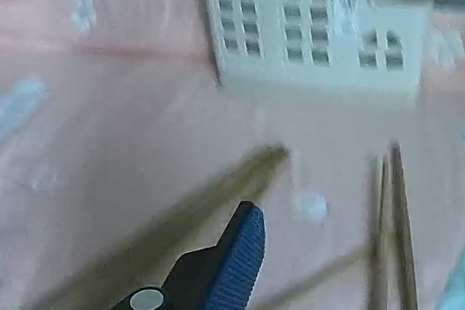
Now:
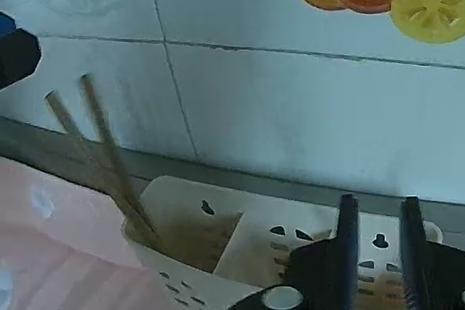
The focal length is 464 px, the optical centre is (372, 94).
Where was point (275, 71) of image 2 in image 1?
out of view
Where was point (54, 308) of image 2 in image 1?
[86, 90]
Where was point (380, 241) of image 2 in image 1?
out of view
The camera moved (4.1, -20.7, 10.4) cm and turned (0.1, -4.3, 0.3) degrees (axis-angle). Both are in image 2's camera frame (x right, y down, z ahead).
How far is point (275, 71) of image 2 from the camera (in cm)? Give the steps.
Match in image 1: out of view, so can't triangulate
Estimated depth ≈ 28.4 cm
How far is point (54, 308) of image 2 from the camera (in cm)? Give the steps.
Match in image 1: (86, 90)
Lens distortion: too large to triangulate
Estimated depth ≈ 33.2 cm
